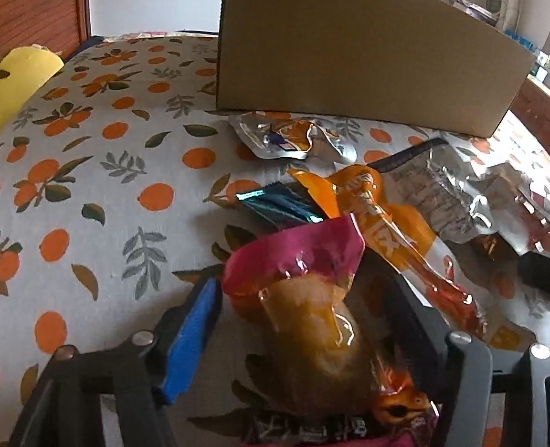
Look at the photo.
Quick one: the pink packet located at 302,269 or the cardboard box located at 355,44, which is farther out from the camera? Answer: cardboard box
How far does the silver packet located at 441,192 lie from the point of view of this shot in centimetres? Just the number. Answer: 15.7
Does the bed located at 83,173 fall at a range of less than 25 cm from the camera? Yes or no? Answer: yes
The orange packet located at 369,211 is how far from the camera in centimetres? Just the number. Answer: 14.3
